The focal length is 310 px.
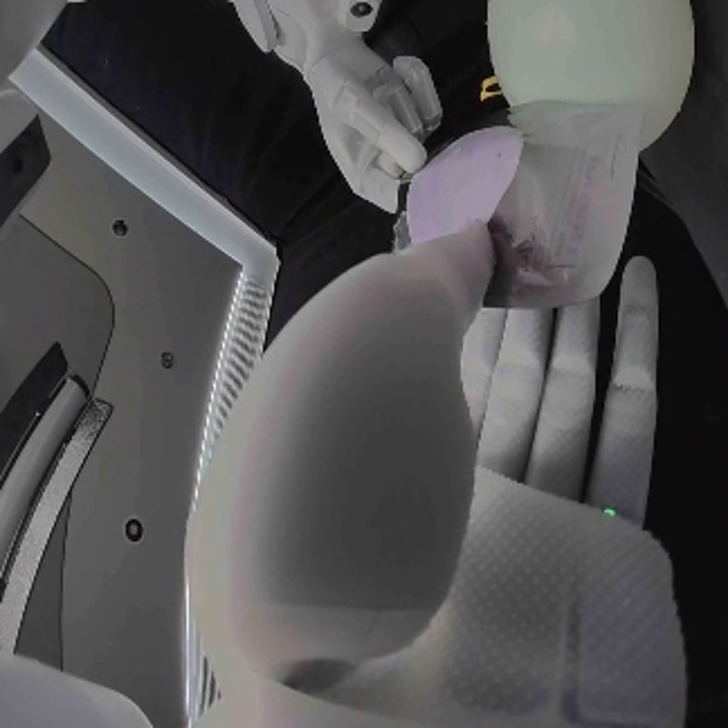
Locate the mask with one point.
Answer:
(556, 214)

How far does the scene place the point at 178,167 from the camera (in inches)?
57.50

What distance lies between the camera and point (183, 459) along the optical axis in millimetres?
1356

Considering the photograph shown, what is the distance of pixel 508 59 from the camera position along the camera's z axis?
0.140 metres

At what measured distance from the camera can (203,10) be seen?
31.14 inches

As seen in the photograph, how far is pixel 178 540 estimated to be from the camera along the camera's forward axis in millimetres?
1254

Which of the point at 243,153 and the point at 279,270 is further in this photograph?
the point at 279,270

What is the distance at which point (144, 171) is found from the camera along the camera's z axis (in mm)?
1322

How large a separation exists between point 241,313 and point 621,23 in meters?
1.849

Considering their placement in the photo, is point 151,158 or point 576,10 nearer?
point 576,10

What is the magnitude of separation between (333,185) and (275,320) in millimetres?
710

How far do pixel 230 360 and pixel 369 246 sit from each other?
94.7 centimetres

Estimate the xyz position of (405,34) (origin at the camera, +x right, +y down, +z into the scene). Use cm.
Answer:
(12.9, -100.4, 87.6)

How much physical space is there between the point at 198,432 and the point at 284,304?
73.1 centimetres

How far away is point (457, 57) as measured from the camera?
89.4 cm

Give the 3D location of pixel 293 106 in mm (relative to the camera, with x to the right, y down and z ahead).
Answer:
(-340, -889, 1130)

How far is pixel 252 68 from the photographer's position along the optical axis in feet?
3.277

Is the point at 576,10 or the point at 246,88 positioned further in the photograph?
the point at 246,88
